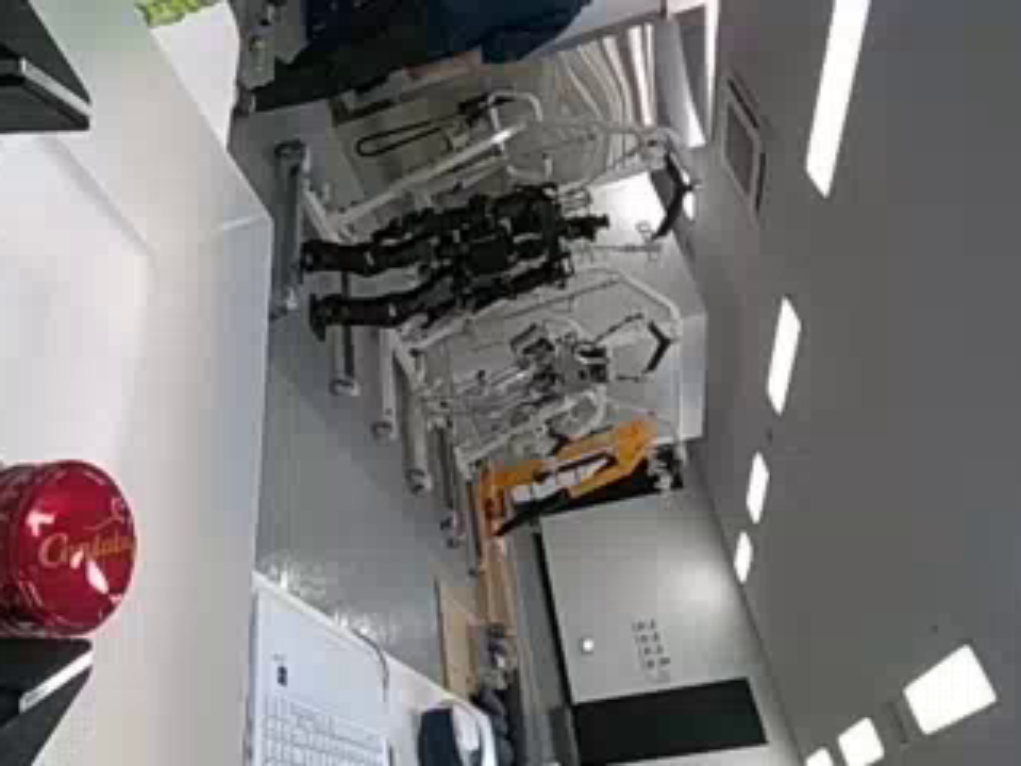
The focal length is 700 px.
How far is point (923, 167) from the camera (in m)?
3.112
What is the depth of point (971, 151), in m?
2.808
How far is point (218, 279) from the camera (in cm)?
44.1
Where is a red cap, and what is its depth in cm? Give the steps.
Position in the image: (46, 544)
Edges: (44, 467), (44, 636)
Size in pixels = 636 - 467 = 169 px
True size ≈ 3.5 cm
Distance = focal length × true size / size in pixels = 700 × 3.5 / 169 = 14.5 cm
